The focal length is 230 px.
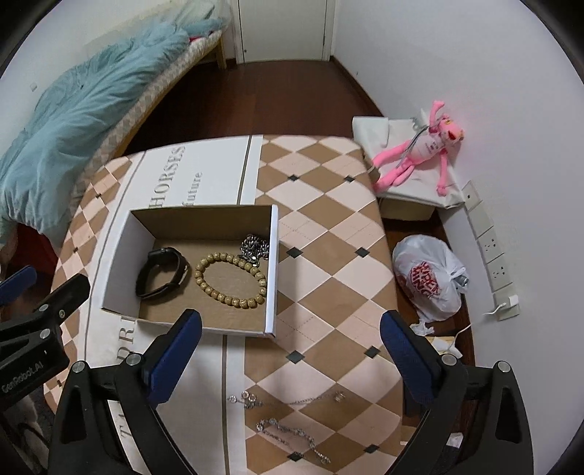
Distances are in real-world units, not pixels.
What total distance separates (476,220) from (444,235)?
0.598ft

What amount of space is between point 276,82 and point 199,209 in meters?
1.69

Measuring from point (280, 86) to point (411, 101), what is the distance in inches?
39.19

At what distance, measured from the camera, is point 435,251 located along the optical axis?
0.61 meters

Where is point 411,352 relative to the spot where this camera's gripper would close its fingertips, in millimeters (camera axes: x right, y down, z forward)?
(48, 5, -55)

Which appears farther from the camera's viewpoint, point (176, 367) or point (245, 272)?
point (245, 272)

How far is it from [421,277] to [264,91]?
1.49 m

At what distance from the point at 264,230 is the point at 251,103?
4.367 feet

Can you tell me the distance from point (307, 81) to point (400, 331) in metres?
1.85

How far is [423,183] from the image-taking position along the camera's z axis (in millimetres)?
658

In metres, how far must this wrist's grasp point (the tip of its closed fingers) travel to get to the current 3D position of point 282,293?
0.12

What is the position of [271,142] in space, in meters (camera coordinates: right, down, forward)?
(-0.033, -0.184, 0.360)

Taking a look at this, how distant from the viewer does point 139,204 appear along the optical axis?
0.992 feet

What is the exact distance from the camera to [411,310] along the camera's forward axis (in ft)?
2.14

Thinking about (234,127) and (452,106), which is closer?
(452,106)

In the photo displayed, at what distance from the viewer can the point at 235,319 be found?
231mm

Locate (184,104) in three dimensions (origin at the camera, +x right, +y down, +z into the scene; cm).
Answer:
(-76.8, -104.2, 125.1)

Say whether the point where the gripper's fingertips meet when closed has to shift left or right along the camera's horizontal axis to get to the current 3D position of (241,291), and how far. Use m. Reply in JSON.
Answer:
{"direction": "left", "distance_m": 0.056}

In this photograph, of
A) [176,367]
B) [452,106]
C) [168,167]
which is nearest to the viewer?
[176,367]

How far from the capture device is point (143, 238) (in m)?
0.24

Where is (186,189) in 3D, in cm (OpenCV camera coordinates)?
(-16.1, -9.1, 31.3)

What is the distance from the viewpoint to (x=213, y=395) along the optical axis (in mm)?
193

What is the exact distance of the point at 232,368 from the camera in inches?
8.22

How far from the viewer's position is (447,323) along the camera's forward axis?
24.49 inches

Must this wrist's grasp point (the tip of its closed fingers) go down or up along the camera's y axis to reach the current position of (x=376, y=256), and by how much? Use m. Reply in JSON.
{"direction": "up", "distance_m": 0.027}

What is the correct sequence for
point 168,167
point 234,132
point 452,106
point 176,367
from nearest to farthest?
point 176,367 < point 168,167 < point 452,106 < point 234,132

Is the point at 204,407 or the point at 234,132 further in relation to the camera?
the point at 234,132
